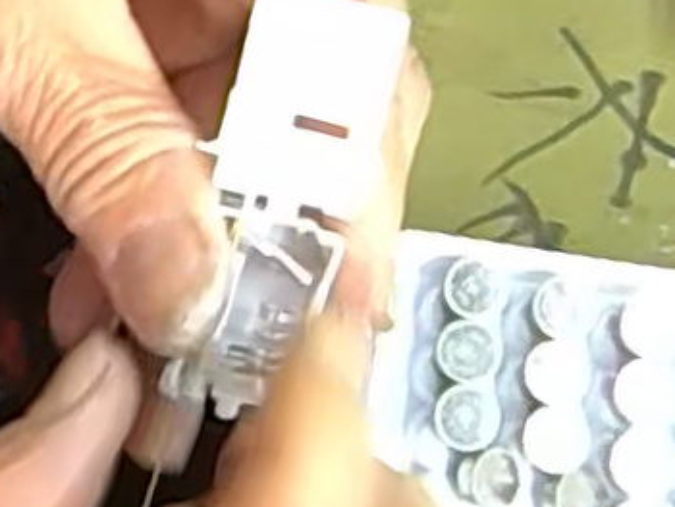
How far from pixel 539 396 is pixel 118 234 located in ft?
0.310

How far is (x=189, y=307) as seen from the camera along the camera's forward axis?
15.3cm

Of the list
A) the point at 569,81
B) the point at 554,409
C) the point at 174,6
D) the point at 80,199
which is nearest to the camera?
the point at 80,199

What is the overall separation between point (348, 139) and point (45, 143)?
4.0 cm

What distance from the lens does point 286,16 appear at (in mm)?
158

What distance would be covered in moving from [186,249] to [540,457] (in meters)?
0.094

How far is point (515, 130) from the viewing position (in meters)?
0.271

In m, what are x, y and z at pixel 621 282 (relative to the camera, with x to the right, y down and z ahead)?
(0.052, 0.005, 0.233)

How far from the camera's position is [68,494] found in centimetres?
15.1

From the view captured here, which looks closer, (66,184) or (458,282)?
(66,184)

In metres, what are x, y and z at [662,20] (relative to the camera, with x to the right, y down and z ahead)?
(0.071, -0.051, 0.278)

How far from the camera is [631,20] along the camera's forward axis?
0.277 meters

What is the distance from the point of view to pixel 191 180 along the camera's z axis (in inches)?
6.35

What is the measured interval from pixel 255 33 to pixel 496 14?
12.8cm

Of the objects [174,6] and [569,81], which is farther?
[569,81]

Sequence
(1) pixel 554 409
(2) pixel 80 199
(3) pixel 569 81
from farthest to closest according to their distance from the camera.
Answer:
(3) pixel 569 81 > (1) pixel 554 409 > (2) pixel 80 199

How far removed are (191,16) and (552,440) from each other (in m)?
0.097

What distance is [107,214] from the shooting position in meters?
0.162

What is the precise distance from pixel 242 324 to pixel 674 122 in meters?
0.133

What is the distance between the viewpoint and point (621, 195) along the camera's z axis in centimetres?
27.3

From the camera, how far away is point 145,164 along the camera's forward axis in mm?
162

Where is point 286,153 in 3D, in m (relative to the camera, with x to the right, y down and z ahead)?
(-0.007, -0.013, 0.165)

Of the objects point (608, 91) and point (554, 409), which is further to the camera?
point (608, 91)
